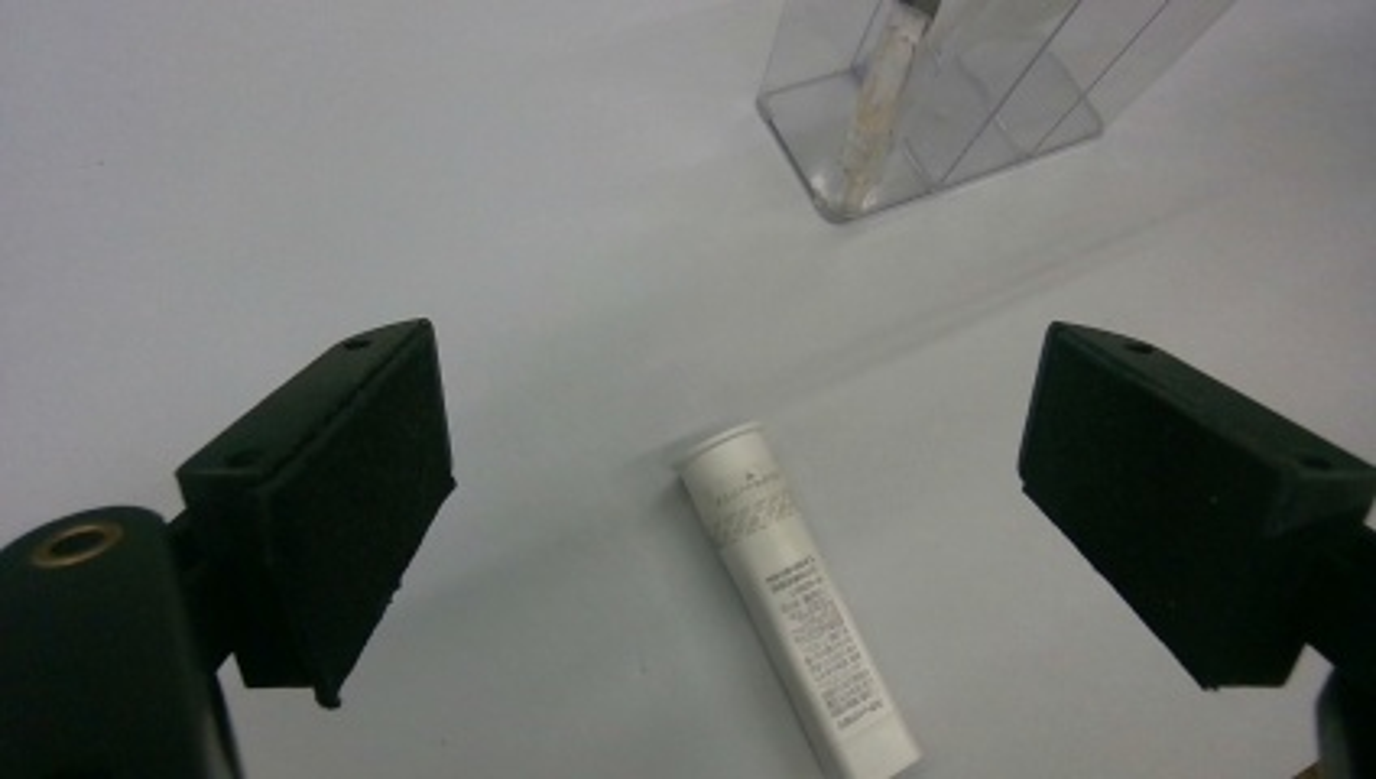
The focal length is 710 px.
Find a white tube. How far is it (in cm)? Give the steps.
Position in the image: (796, 621)
Endpoints: (757, 629), (836, 590)
Span in the image = sqrt((836 - 757)^2 + (629 - 590)^2) = 88 px
Actual span: about 2.1 cm
Distance from the camera = focal length * actual span / span in the image = 710 * 2.1 / 88 = 16.9 cm
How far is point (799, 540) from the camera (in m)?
0.18
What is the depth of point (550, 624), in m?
0.18
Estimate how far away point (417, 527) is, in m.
0.09
